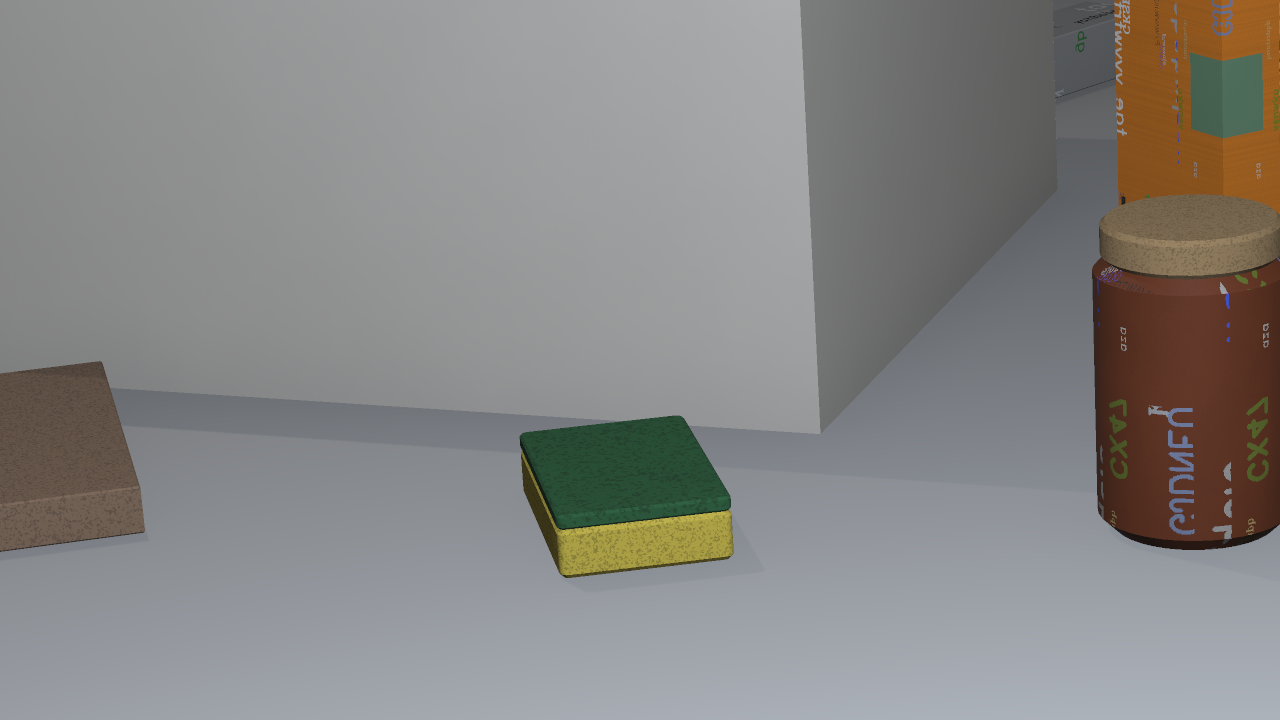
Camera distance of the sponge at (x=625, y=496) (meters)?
~1.41 m.

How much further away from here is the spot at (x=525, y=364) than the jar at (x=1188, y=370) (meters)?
~0.23 m.

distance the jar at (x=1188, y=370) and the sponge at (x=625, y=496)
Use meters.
~0.22 m.

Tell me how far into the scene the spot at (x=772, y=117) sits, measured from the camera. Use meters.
~1.51 m.

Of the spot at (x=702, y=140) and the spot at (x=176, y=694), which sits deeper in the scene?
The spot at (x=702, y=140).

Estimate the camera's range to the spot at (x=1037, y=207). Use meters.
~1.86 m.

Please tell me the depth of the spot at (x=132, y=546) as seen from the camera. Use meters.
~1.47 m.

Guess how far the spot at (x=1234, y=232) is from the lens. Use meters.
~1.36 m.

